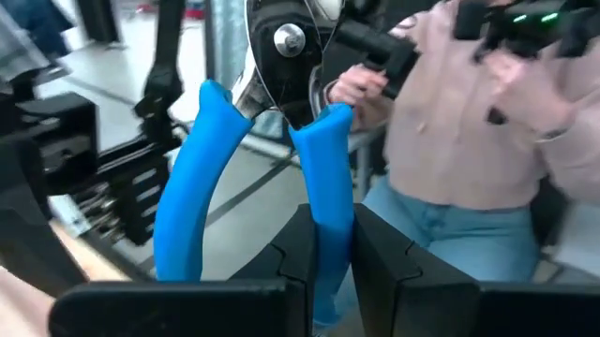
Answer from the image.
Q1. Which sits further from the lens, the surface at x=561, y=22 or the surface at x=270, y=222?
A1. Farther: the surface at x=270, y=222

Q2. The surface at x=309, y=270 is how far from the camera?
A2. It's roughly 6.7cm from the lens.

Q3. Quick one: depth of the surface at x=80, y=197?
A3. Its depth is about 53.7cm.

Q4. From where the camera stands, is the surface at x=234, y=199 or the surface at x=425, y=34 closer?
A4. I'd say the surface at x=425, y=34.

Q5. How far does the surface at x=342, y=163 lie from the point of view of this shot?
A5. It's about 8.9cm away.

